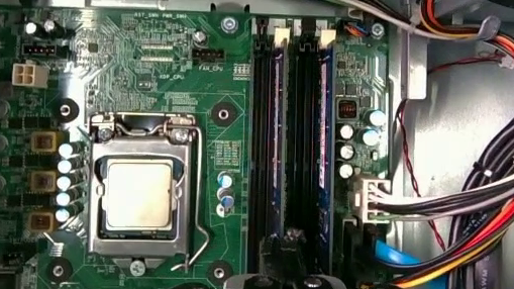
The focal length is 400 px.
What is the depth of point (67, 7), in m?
0.191
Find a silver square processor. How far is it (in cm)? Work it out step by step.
Location: (137, 199)
Edge pixels: (137, 159), (137, 229)
Apparent size = 229 - 159 = 70 px
Physical size ~ 3.3 cm
Distance = focal length * physical size / apparent size = 400 * 3.3 / 70 = 18.9 cm
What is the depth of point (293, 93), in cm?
18.9
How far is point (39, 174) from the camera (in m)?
0.181
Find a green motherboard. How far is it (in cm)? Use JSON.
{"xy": [40, 90], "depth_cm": 18.9}
